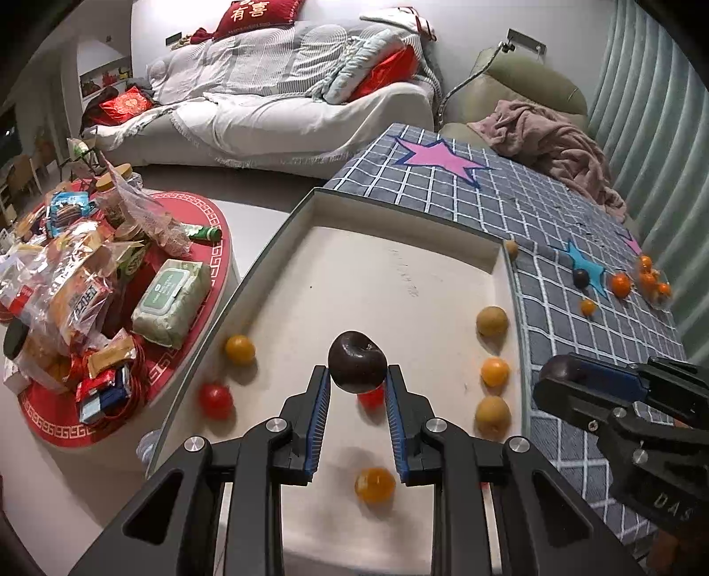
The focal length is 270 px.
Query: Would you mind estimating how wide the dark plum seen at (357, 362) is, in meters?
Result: 0.028
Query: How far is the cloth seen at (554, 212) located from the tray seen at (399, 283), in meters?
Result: 0.414
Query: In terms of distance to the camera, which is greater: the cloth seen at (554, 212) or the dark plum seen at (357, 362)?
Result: cloth
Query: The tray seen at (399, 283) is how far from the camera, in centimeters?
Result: 24.0
